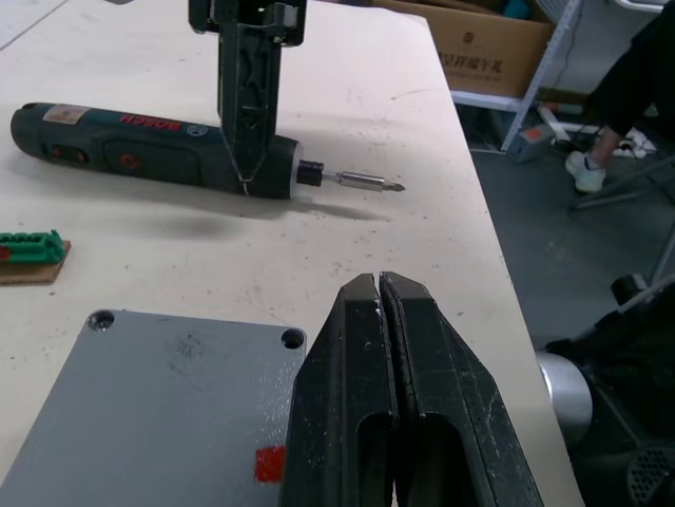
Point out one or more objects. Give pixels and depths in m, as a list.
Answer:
- lid (169, 407): 0.114 m

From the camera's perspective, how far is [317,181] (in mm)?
252

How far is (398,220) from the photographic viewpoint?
0.261 meters

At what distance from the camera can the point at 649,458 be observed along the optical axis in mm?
241

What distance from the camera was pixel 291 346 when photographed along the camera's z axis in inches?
5.47

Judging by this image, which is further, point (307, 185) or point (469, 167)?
point (469, 167)

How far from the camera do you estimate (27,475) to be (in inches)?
3.93

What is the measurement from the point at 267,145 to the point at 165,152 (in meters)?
0.061

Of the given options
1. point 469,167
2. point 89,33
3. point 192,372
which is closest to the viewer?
point 192,372

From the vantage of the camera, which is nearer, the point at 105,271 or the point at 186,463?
the point at 186,463

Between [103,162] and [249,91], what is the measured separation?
0.104 meters

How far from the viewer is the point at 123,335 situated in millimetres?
127

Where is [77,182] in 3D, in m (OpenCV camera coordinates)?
(-0.154, -0.041, 0.240)

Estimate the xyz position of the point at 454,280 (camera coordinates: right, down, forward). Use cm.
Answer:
(6.4, 1.6, 23.5)

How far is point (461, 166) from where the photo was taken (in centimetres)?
31.6

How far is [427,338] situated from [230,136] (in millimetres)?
166

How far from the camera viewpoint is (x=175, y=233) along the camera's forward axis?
0.224m

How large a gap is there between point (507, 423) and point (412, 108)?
0.339m
